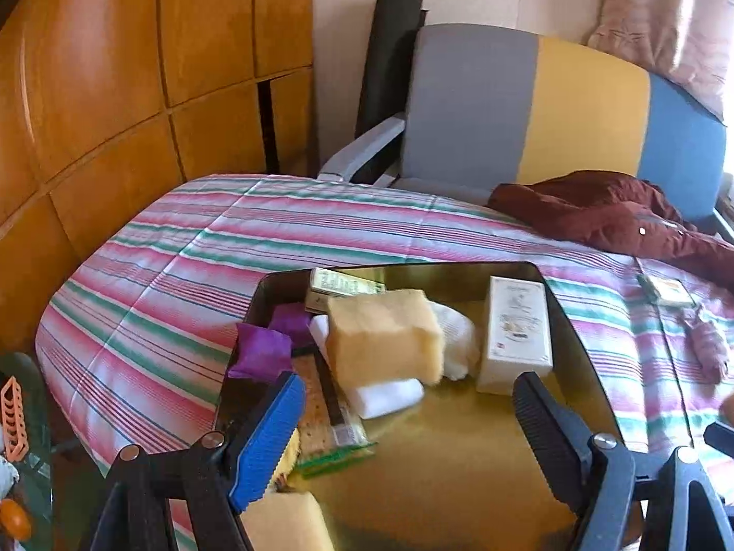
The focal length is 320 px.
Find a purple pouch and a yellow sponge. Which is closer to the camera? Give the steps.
Purple pouch: pixel (262, 348), depth ≈ 22.2 cm
Yellow sponge: pixel (384, 336), depth ≈ 19.4 cm
Comparison: 19.4 < 22.2
Closer to the camera: yellow sponge
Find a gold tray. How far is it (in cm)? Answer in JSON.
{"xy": [451, 511], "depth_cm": 19.1}
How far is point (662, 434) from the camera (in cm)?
21.8
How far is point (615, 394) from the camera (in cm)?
25.4
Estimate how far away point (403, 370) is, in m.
0.212
